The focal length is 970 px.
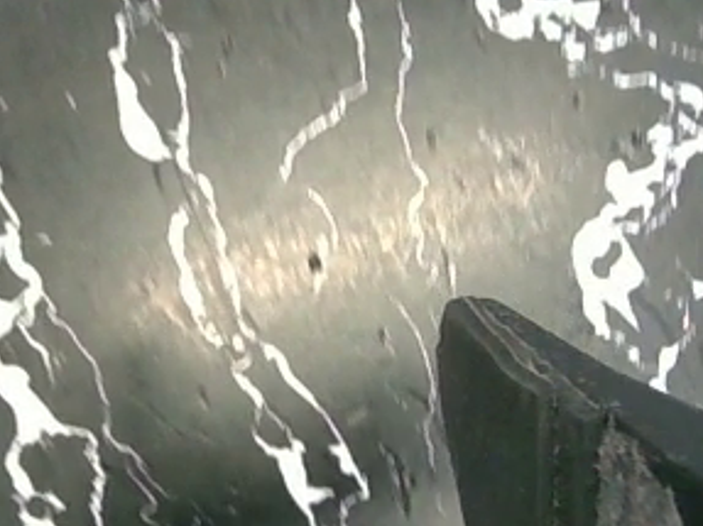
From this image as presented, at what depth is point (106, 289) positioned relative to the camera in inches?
9.60

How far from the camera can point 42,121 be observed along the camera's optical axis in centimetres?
24.7

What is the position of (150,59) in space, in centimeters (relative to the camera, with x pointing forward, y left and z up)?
(25.0, 5.3, 5.4)

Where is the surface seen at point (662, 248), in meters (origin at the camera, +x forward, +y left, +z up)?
(0.249, -0.076, 0.004)

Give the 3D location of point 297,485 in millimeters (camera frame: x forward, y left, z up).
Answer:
(241, 14, -55)

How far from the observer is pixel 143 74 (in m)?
0.249

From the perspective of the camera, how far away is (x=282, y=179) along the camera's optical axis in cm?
24.8

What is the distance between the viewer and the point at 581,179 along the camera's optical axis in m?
0.250

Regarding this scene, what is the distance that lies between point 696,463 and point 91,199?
19.0 cm

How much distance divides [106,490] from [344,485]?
0.059 m

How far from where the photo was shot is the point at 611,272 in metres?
0.248

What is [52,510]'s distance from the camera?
238 millimetres

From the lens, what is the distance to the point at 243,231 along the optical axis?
0.246m

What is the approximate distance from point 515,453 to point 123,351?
147 mm

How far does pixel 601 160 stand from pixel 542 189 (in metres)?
0.016

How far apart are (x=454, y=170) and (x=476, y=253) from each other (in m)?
0.022

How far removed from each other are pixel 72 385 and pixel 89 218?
0.141 feet

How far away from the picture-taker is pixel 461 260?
0.811 feet
